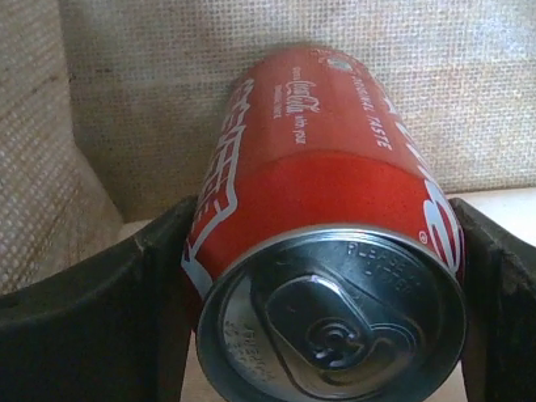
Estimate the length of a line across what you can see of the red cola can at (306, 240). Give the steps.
Physical span ≈ 6.1 cm
Endpoints: (182, 262), (454, 215)
Apparent span = √((454 - 182)² + (262 - 215)²) = 276 px
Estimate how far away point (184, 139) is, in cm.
19.6
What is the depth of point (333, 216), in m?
0.099
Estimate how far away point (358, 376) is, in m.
0.109
